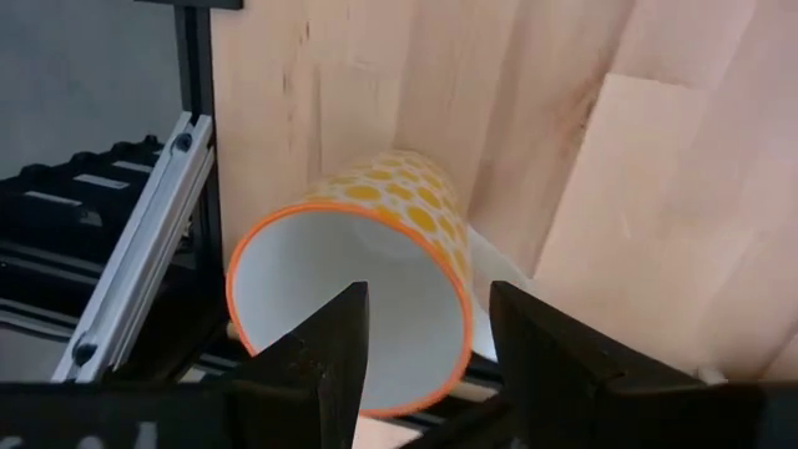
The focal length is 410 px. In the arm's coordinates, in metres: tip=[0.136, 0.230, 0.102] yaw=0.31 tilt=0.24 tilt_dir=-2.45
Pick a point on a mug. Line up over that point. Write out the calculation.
Mug: pixel (397, 211)
Spot straight below the gripper: (442, 261)
Offset right in the image ~ -0.015 m
Offset up in the image ~ 0.014 m
Image right, in the arm's axes = (cos(yaw), sin(yaw)) = (cos(0.31), sin(0.31)) = (0.952, 0.305)
Image up, in the arm's axes = (-sin(yaw), cos(yaw)) = (-0.305, 0.952)
Move = offset right * image right + offset up * image up = -0.015 * (0.952, 0.305) + 0.014 * (-0.305, 0.952) = (-0.019, 0.009) m
Target = tip + move = (0.136, 0.230) + (-0.019, 0.009) = (0.117, 0.239) m
Length of the move = sqrt((-0.019)**2 + 0.009**2) = 0.021 m
Lined up to begin with (within 0.02 m)? 0.021 >= 0.02, so no
